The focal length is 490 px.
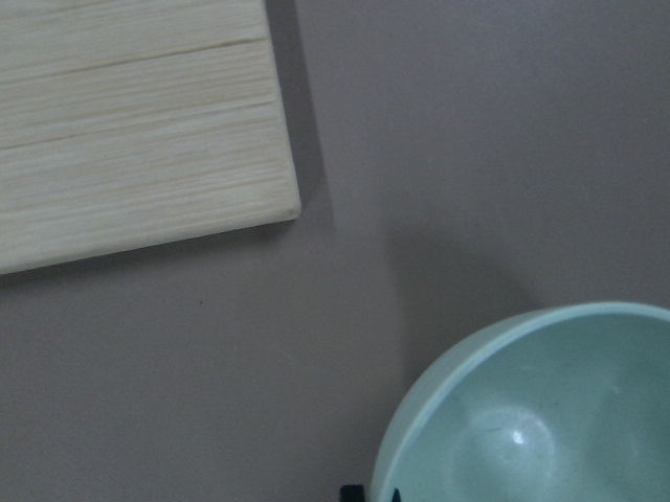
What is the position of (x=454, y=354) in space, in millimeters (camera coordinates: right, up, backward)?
(44, -37, -181)

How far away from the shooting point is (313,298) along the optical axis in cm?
19.0

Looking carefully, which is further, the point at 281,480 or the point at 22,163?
the point at 281,480

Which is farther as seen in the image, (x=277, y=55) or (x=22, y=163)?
(x=277, y=55)

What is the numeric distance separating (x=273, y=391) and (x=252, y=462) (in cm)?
2.9

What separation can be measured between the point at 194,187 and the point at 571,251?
5.86 inches

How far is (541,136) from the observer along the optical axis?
196 mm

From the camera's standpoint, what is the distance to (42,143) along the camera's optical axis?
169 mm

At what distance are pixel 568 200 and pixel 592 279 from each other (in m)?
0.034

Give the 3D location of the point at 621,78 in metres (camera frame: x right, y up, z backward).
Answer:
(0.117, 0.072, -0.198)

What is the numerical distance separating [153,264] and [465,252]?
0.122 m

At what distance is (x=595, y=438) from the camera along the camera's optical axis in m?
0.186

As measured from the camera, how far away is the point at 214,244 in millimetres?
188

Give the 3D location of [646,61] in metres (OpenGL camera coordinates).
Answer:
(0.128, 0.079, -0.199)

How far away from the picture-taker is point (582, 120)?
0.647 feet

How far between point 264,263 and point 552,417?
0.126 metres

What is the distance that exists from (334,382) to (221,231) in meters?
0.073

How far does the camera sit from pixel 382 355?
19.1 cm

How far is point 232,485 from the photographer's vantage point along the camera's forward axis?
188 mm

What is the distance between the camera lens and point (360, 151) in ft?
0.628
